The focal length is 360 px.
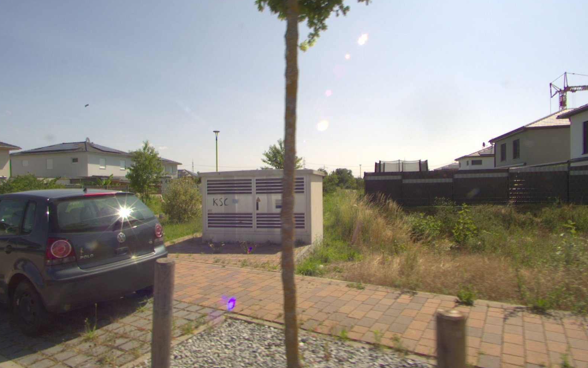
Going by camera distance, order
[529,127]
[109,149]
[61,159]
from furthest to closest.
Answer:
[109,149]
[61,159]
[529,127]

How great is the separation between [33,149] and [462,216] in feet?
170

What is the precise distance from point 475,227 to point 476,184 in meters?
5.59

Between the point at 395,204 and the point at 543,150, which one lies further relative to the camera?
the point at 543,150

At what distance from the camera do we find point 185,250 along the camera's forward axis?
8097 mm

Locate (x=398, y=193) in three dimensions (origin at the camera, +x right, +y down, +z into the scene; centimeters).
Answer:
(564, 49, 2004)

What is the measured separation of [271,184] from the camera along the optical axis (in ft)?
28.7

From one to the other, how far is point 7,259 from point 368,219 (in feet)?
30.6

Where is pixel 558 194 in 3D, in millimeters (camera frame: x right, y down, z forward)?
(12743, 474, 18306)

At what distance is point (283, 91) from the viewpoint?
2428 mm

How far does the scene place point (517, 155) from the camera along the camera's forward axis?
38.4 meters

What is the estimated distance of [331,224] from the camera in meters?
12.1

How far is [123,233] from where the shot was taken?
407 cm

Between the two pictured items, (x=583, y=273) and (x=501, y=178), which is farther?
(x=501, y=178)

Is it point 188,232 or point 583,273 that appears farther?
point 188,232

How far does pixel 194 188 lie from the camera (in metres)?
15.0

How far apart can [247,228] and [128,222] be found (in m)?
4.86

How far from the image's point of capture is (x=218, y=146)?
26.7m

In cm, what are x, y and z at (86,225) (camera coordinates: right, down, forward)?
(-241, 46, 410)

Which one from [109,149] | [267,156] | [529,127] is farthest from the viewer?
[109,149]

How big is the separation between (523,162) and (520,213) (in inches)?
851

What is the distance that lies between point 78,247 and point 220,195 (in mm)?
5416

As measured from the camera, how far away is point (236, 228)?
29.2 ft
